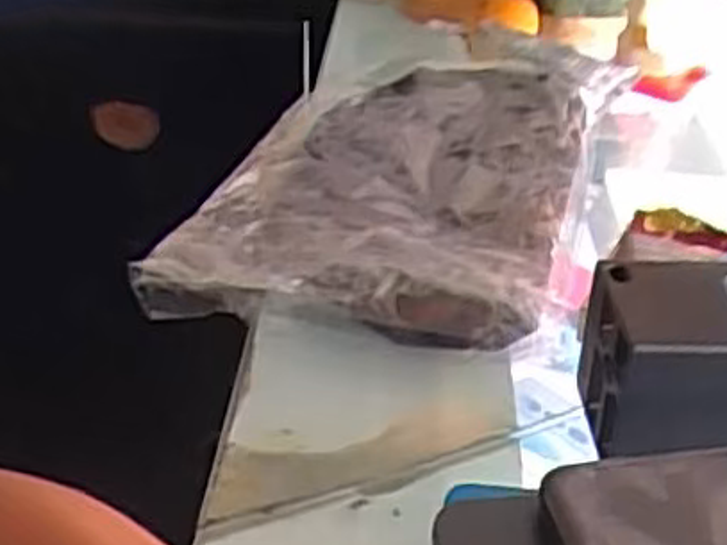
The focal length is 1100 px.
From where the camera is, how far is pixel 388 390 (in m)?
0.40

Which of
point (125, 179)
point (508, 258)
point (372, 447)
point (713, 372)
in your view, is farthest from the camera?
point (125, 179)

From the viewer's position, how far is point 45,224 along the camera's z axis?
107.5 cm

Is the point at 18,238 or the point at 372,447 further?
the point at 18,238

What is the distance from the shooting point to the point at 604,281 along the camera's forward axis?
37.0cm

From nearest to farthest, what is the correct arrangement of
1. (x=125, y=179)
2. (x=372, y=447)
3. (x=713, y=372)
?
(x=713, y=372), (x=372, y=447), (x=125, y=179)

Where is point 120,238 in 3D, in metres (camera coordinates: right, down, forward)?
(-0.229, -0.031, 1.046)

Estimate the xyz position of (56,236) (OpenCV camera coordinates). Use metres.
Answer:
(-0.296, -0.033, 1.069)

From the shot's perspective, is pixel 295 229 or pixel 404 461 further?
pixel 295 229

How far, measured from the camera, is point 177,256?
1.474 feet

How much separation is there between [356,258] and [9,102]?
756mm

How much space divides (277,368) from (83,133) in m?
0.67

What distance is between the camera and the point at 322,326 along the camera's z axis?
1.399 feet

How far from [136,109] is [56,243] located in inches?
7.26

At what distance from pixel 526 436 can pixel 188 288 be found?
0.15m

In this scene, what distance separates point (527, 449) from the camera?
37.6 cm

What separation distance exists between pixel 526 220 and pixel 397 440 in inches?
5.67

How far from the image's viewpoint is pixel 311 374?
0.41 metres

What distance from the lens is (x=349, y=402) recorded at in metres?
0.40

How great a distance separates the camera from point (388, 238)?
0.45 metres

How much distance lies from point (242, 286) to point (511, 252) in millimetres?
113

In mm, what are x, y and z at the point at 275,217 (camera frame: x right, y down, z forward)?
(-37, -23, 467)
